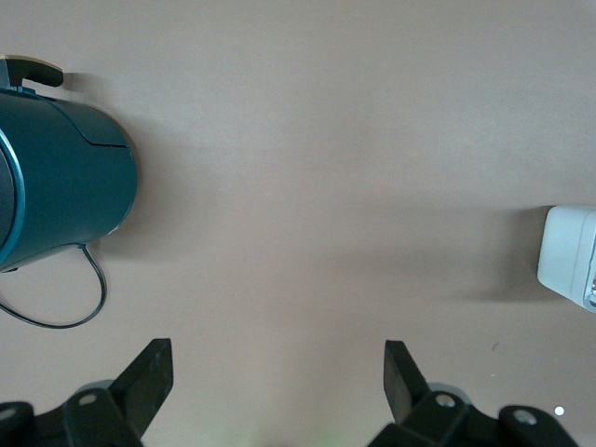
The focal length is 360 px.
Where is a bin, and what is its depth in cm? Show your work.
Pixel: (568, 256)
Opposite edges: (566, 206), (566, 297)
Span in pixels = 297 − 206 = 91 px
Actual span ≈ 14.4 cm
Depth = focal length × actual span ÷ span in pixels = 360 × 14.4 ÷ 91 = 57.0 cm
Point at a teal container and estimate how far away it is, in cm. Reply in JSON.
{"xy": [60, 182], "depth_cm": 40.8}
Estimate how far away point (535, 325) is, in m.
0.648
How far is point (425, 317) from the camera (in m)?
0.646
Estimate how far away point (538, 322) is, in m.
0.647
